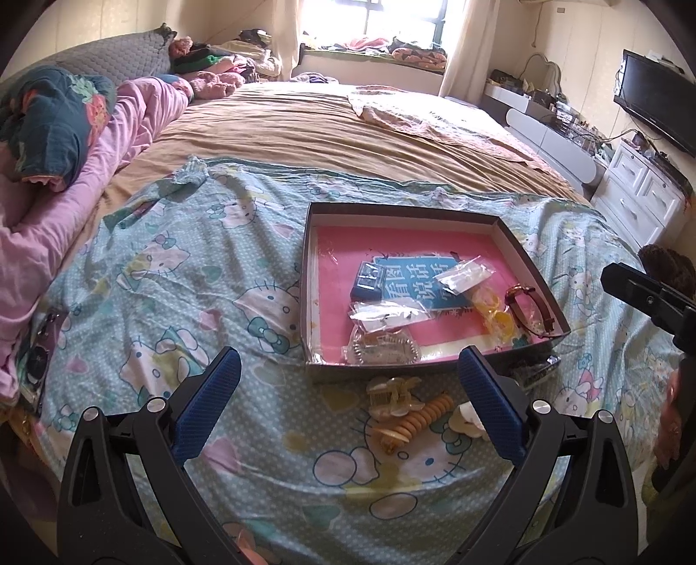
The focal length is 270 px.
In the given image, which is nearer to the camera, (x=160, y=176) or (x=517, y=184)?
(x=160, y=176)

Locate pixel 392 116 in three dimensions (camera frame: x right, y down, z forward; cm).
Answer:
(14.5, -52.5, 75.3)

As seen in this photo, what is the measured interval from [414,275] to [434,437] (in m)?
0.187

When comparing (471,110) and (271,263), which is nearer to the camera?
(271,263)

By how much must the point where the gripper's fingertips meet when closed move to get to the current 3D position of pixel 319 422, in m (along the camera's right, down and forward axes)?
(-0.022, 0.082, 0.064)

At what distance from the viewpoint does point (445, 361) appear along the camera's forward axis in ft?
0.665

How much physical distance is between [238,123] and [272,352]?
0.782m

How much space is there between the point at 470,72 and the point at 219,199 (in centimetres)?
285.4

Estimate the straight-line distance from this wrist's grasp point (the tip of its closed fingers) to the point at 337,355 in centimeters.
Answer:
11.5

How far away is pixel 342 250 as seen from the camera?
1.106ft

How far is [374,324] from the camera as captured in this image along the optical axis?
0.769 feet

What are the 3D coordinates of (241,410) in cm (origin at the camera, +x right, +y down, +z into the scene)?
(-8.7, 10.8, 18.9)

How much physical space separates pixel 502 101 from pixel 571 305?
2489mm

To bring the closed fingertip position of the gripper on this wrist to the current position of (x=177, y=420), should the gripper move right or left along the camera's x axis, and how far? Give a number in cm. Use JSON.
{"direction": "left", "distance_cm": 5.1}

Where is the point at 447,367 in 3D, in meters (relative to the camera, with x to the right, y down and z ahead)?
(0.088, 0.078, 0.214)

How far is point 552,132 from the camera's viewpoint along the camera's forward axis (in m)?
1.287

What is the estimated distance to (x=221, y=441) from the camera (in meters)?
0.169

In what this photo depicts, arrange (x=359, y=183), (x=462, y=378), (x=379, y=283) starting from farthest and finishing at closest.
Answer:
(x=359, y=183) > (x=379, y=283) > (x=462, y=378)

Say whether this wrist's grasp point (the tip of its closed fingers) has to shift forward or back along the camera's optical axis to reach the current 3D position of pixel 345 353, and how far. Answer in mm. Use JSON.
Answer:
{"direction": "forward", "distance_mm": 89}

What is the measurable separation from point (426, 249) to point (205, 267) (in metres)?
0.292

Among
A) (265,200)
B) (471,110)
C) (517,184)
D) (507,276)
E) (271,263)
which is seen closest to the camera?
(271,263)

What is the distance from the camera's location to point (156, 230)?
1.083 ft

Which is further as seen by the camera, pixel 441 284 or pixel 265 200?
pixel 265 200

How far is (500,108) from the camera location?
1869 millimetres

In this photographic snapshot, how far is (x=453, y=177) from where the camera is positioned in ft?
1.787

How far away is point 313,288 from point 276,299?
42 millimetres

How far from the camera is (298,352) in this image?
0.240 meters
